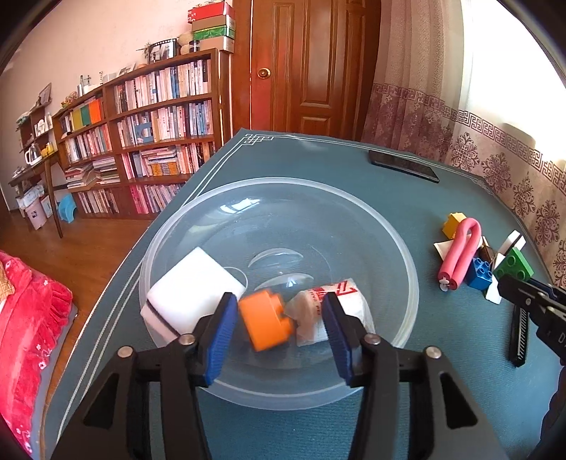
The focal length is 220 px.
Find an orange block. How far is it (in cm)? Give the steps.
Position in the image: (265, 318)
Edge pixels: (245, 327), (284, 312)
Apparent span = sqrt((284 - 245)^2 + (327 - 312)^2) = 42 px
Real span ≈ 2.4 cm
Distance from the camera = focal length * real span / apparent span = 220 * 2.4 / 42 = 12.6 cm
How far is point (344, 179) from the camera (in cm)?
33.2
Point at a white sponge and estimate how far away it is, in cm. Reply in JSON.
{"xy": [190, 293], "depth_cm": 11.1}
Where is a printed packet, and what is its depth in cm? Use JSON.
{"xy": [353, 302], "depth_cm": 12.6}
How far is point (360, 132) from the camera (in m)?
1.14
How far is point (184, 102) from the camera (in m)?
0.96
